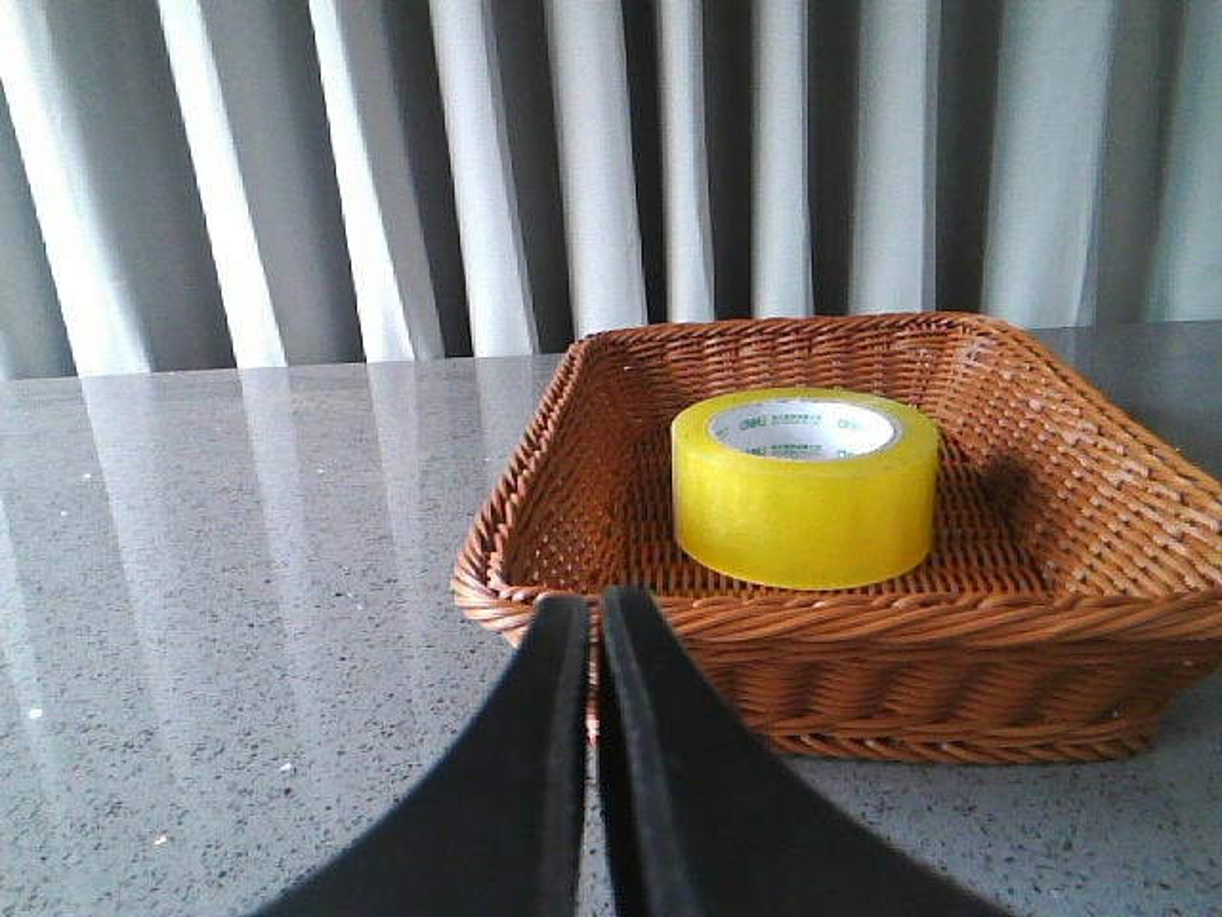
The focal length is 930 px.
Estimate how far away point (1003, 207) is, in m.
0.726
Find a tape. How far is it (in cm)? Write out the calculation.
Pixel: (804, 486)
Endpoints: (674, 489), (934, 489)
Span in pixels = 934 - 674 = 260 px
Physical span ≈ 10.4 cm
Distance from the camera = focal length · physical span / span in pixels = 930 · 10.4 / 260 = 37.2 cm
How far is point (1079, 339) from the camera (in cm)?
72.1
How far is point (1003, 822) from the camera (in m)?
0.268
